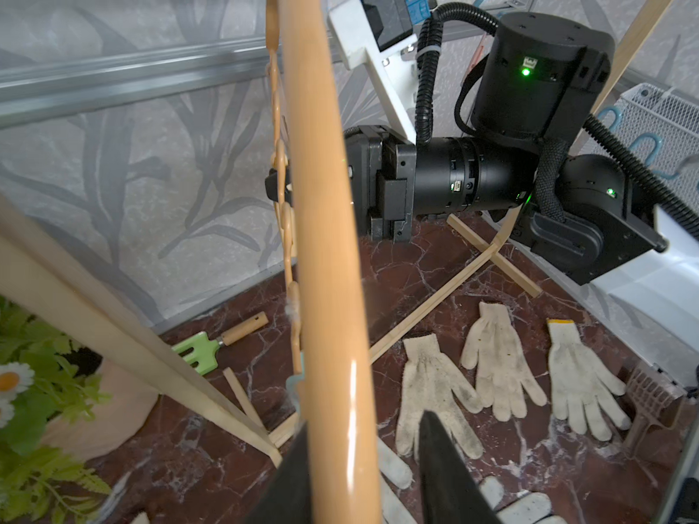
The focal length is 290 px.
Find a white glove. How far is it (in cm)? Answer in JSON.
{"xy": [434, 377], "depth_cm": 53.8}
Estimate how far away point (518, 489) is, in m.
0.464
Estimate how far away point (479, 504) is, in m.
0.061
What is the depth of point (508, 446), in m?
0.497
